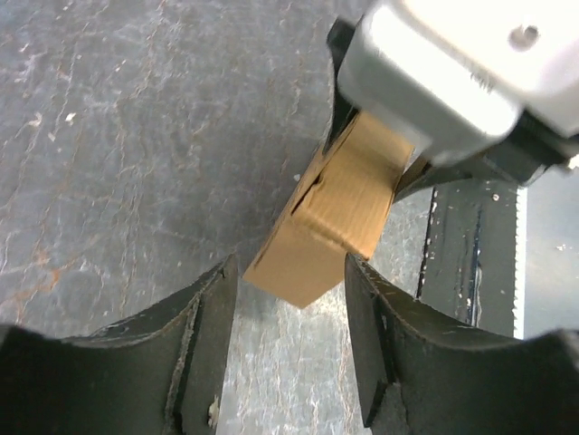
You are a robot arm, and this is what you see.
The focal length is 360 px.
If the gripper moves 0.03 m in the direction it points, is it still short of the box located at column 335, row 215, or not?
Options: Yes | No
Yes
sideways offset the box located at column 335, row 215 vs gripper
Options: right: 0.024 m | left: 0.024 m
right: 0.024 m
